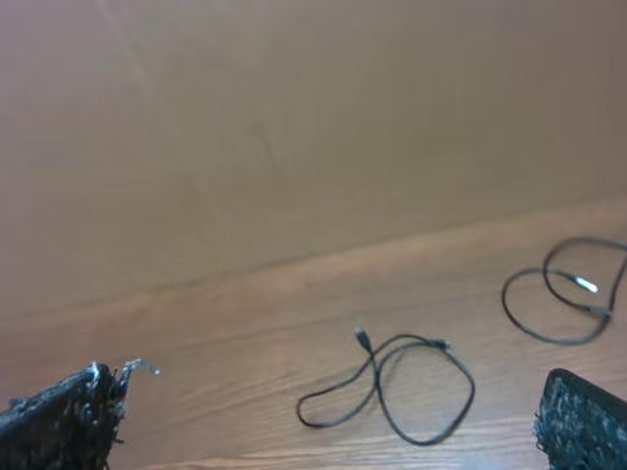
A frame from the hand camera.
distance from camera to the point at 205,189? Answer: 30.5 inches.
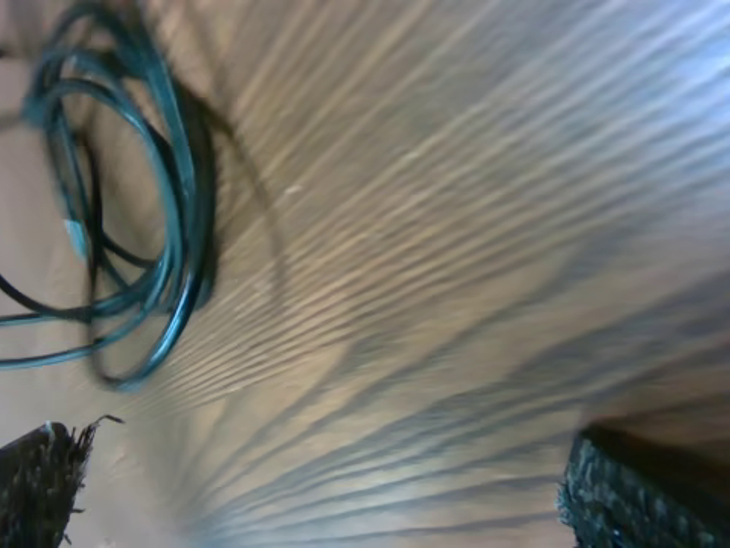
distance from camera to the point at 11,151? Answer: 14.6 inches.
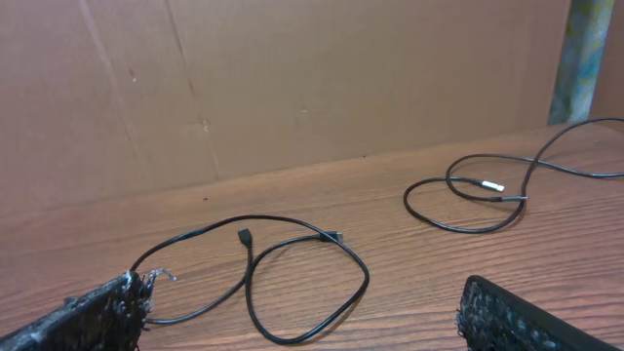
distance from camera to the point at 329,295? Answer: 13.0 inches.
